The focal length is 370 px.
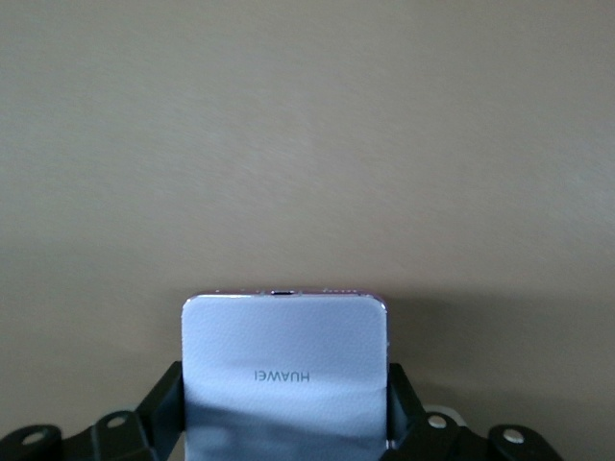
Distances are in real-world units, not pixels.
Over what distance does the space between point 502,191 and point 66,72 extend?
0.654 feet

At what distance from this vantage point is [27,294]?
0.170 metres

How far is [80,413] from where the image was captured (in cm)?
17.0

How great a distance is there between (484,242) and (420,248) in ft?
0.090

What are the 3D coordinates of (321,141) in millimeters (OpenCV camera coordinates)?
(5, -40, 160)

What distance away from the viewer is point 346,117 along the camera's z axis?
0.523ft

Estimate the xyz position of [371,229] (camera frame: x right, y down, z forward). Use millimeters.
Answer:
(26, -2, 160)

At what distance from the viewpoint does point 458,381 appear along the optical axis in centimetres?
16.0

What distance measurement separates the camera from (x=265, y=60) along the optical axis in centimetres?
16.1

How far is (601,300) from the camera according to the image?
6.13 inches

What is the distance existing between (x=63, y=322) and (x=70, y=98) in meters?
0.102

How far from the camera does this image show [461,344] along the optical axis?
6.27 inches

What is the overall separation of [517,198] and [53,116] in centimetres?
20.8

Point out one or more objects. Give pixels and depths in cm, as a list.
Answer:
- small pale lilac-white phone (285, 361): 12.9 cm

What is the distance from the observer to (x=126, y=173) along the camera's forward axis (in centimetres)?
16.6
